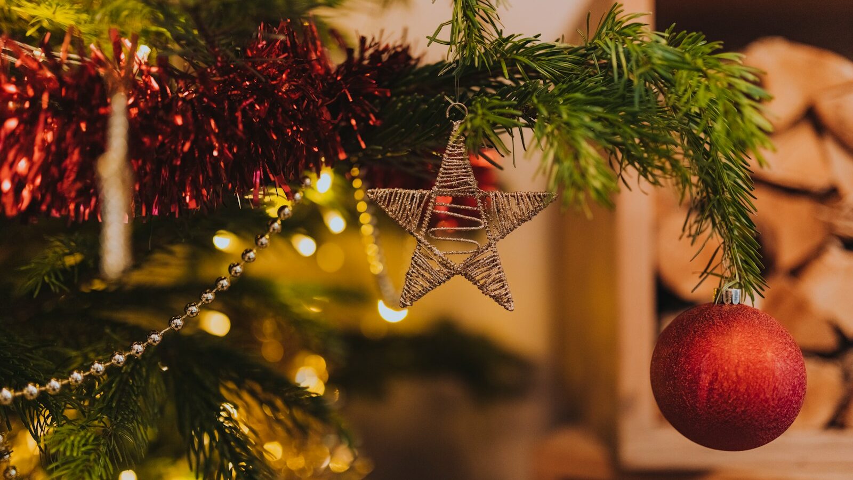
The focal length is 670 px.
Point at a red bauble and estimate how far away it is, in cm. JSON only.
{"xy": [727, 377], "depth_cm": 24.3}
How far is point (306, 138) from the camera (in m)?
0.269
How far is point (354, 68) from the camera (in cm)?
28.4
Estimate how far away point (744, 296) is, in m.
0.267
